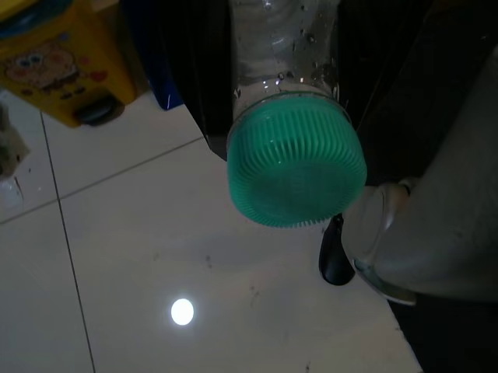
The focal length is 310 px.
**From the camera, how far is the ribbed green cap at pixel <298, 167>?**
Approx. 63 millimeters

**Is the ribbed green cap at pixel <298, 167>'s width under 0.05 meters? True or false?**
True

